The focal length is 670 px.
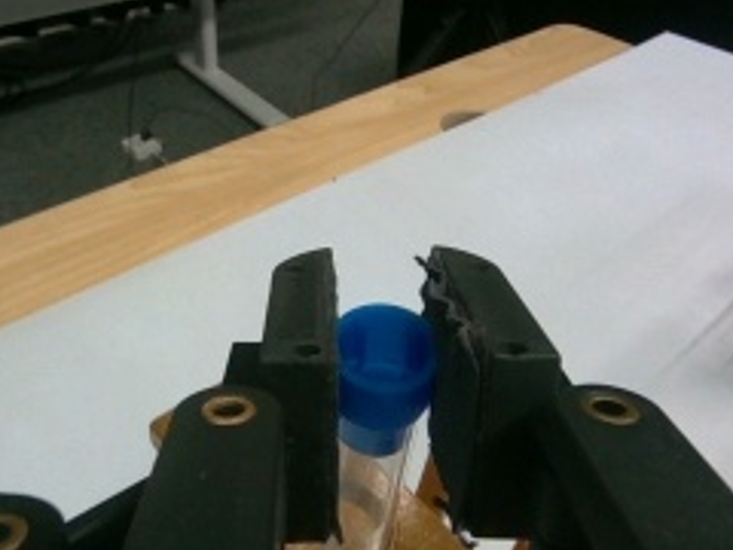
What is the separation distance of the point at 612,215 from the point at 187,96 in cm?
156.5

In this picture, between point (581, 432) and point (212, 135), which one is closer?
point (581, 432)

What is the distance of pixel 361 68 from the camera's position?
78.02 inches

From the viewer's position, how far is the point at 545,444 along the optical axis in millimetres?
74

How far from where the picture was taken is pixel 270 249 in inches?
13.13

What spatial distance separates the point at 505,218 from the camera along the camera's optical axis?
0.37 m

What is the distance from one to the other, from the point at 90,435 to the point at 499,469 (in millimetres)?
204

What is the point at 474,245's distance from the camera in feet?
1.15

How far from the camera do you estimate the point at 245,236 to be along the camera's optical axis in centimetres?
33.9

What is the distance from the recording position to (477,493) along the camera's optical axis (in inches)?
3.17

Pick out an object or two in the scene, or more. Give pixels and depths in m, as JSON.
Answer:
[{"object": "blue-capped tube", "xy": [380, 410], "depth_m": 0.089}]

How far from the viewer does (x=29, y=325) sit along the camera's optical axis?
278 mm

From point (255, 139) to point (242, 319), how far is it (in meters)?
0.19

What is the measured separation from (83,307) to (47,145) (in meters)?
1.42

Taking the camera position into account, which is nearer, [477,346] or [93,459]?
[477,346]

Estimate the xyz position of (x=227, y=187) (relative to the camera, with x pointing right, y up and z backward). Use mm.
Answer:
(-86, 53, -404)

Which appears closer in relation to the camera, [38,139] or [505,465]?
[505,465]

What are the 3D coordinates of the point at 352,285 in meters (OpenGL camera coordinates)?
(-0.007, -0.005, -0.319)
